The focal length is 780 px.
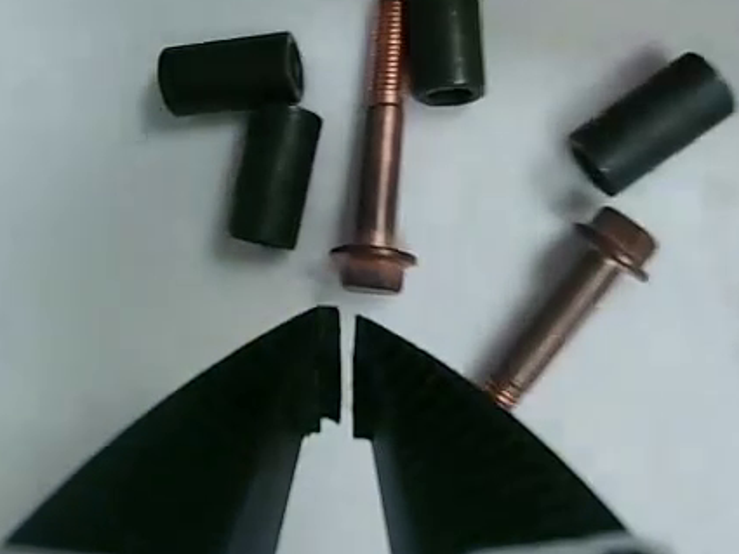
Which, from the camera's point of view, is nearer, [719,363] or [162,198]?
[719,363]

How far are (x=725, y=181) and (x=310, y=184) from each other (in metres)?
0.097

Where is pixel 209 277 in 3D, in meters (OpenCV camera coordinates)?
(-0.040, 0.000, 0.196)

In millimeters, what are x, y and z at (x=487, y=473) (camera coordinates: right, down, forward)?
(15, 24, 99)

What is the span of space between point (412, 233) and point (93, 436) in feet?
0.307

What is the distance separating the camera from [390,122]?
184 mm

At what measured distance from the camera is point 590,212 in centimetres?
18.1

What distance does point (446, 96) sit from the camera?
187 millimetres

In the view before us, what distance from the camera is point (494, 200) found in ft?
0.606

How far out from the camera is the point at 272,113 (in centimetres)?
18.6

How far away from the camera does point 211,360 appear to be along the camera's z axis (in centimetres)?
19.4

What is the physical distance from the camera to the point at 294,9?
0.198 meters

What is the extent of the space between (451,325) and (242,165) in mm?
63

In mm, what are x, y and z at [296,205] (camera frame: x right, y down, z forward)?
(-17, -17, 187)

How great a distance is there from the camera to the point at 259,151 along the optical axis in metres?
0.186

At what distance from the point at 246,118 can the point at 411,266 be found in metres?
0.058

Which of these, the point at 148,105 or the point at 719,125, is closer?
the point at 719,125

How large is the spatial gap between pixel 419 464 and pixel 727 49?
5.22 inches

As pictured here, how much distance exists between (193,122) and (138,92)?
0.058ft

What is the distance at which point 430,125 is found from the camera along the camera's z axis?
0.189m
